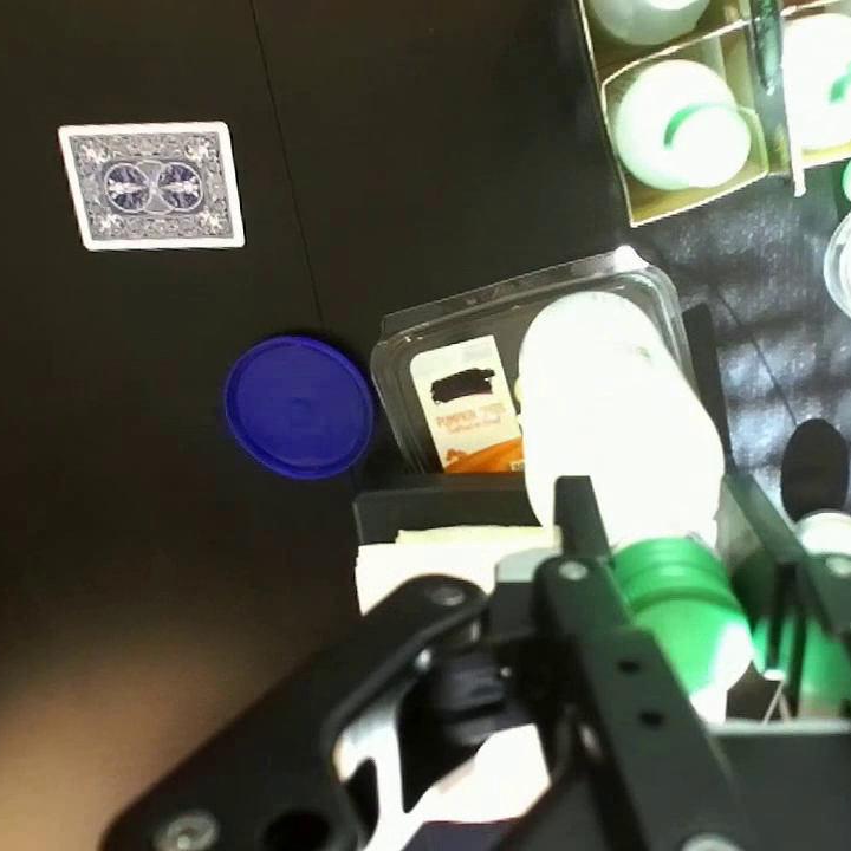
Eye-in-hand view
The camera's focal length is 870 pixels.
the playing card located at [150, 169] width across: 9.0 cm.
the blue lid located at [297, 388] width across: 8.8 cm.
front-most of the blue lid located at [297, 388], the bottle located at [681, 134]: The bottle.
